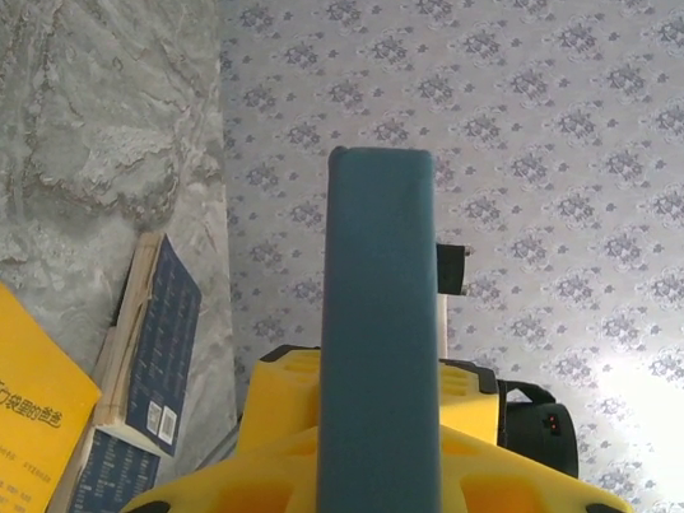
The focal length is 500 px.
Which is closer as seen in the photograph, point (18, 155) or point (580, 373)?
point (18, 155)

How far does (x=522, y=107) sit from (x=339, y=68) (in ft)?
0.88

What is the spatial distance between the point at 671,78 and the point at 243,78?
601mm

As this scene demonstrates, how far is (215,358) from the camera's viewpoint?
2.171ft

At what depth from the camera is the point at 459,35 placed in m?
0.70

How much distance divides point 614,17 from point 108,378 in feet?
2.44

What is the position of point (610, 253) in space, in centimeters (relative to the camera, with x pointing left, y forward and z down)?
(-38.2, 68.7, -0.4)

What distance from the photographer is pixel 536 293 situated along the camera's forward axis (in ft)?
2.33

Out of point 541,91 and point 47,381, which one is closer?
point 47,381

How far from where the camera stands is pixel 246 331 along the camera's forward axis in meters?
0.78

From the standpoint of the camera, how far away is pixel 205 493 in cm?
6.6

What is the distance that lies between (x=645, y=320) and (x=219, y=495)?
76.8cm

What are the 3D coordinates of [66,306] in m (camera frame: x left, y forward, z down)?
(0.211, 0.393, 0.038)

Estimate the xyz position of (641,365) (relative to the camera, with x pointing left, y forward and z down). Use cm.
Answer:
(-43.3, 69.3, 15.8)

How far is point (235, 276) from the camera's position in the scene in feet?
2.54

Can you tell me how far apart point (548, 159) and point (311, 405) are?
2.157 feet

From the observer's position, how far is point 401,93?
28.27 inches

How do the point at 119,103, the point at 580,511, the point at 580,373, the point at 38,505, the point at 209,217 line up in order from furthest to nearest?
1. the point at 580,373
2. the point at 209,217
3. the point at 119,103
4. the point at 38,505
5. the point at 580,511

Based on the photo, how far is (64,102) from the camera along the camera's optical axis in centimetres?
39.4

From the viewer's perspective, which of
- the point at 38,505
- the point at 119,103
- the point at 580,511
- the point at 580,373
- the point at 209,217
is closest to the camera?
the point at 580,511

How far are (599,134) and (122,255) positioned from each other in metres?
0.62

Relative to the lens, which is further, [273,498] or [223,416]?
[223,416]

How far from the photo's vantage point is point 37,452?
0.34 m
